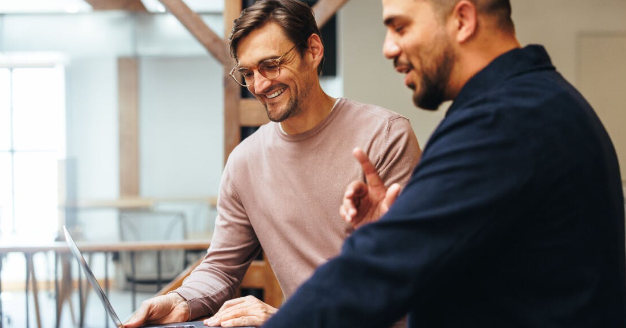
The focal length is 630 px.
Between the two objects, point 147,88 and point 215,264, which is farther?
point 147,88

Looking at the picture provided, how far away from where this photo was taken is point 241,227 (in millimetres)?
1602

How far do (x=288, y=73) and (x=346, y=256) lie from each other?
871 millimetres

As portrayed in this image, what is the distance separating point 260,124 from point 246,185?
4.70 ft

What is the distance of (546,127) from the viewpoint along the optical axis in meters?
0.72

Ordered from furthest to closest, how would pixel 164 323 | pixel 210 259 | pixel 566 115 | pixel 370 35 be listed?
1. pixel 370 35
2. pixel 210 259
3. pixel 164 323
4. pixel 566 115

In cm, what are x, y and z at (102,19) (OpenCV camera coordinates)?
(-249, -171, 749)

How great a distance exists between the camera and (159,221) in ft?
22.0

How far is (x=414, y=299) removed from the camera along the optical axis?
0.72m

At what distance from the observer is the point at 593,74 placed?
6021 millimetres

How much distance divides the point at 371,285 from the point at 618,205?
0.33 m

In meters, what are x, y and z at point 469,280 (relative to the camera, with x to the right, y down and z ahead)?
(0.19, 0.14, 0.77)

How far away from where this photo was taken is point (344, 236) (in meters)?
1.48

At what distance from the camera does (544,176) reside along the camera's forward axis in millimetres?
705

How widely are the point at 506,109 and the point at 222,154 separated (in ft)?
23.1

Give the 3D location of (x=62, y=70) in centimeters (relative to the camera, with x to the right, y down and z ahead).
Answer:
(-289, -109, 734)

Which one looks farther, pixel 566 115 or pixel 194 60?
pixel 194 60

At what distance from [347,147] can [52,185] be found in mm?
6675

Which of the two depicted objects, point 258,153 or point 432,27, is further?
point 258,153

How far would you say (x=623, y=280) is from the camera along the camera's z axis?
0.79 m

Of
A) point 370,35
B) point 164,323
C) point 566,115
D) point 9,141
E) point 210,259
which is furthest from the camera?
point 9,141

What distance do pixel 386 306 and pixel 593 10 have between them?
241 inches

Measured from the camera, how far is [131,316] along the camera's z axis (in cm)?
133
